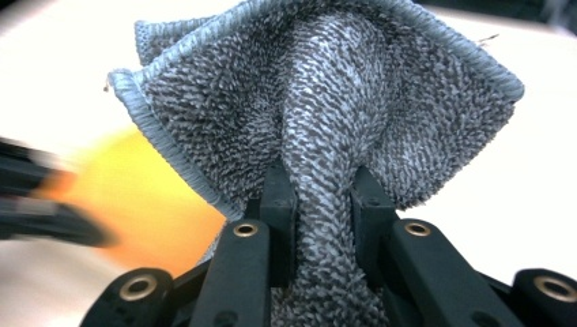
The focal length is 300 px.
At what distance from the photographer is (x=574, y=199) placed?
0.258 m

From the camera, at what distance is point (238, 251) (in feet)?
0.205

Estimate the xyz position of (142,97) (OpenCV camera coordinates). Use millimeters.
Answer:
(-40, -18, 80)

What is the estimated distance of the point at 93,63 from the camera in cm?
38.8

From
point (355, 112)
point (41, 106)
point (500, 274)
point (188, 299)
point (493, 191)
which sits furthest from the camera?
point (41, 106)

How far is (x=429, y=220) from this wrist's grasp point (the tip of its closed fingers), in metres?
0.185

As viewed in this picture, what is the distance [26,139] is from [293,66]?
14.40 inches

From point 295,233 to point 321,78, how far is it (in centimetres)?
4.5

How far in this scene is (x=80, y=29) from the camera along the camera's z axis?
434 mm

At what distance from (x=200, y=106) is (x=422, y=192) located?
76mm

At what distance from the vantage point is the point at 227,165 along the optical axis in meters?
0.095

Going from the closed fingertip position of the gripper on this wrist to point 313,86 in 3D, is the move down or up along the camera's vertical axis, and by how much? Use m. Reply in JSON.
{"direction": "up", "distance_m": 0.029}

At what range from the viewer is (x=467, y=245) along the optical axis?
0.787 feet

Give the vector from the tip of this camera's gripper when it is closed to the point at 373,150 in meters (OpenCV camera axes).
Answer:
(0.020, -0.011, -0.012)

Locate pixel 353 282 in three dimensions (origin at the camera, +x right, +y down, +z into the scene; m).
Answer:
(0.017, 0.030, 0.075)

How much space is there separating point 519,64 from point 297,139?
1.329 ft

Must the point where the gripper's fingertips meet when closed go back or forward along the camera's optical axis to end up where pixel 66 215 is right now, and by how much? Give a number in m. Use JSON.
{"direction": "forward", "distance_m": 0.078}

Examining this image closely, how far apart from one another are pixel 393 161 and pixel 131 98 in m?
0.083

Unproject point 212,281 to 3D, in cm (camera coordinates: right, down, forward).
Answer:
(-1.4, 2.2, 5.4)

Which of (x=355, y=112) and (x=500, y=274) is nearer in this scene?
(x=355, y=112)

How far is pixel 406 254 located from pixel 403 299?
0.038ft

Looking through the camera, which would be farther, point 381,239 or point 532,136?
point 532,136

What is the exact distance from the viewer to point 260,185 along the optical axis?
10.1 cm

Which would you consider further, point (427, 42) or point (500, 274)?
point (500, 274)

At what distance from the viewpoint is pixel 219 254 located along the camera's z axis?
0.062m

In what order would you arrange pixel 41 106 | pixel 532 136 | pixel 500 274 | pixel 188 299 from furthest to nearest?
1. pixel 41 106
2. pixel 532 136
3. pixel 500 274
4. pixel 188 299

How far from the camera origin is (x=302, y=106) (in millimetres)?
86
